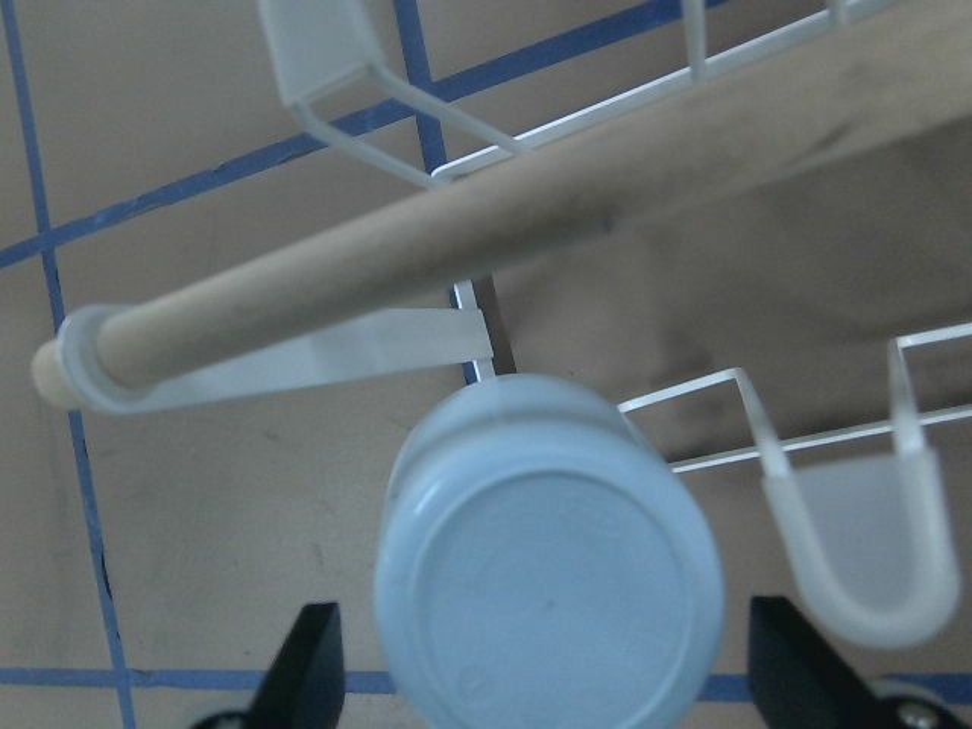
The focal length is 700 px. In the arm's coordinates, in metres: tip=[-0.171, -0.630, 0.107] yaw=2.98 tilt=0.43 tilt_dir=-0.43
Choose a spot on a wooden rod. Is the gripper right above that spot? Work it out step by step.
Wooden rod: at (886, 79)
Where the gripper would land: (542, 624)
Offset right in the picture ≈ 0.064 m
Offset up in the picture ≈ 0.085 m
Picture right, in the arm's axes = (cos(yaw), sin(yaw)) = (cos(2.98), sin(2.98)) = (-0.987, 0.161)
Picture up, in the arm's axes = (-sin(yaw), cos(yaw)) = (-0.161, -0.987)
Move = offset right · picture right + offset up · picture up = 0.064 · (-0.987, 0.161) + 0.085 · (-0.161, -0.987) = (-0.077, -0.074) m
New position = tip + move = (-0.171, -0.630) + (-0.077, -0.074) = (-0.248, -0.704) m
Length of the move = √((-0.077)² + (-0.074)²) = 0.107 m
Lined up (within 0.02 m)? 0.107 ≥ 0.02, so no
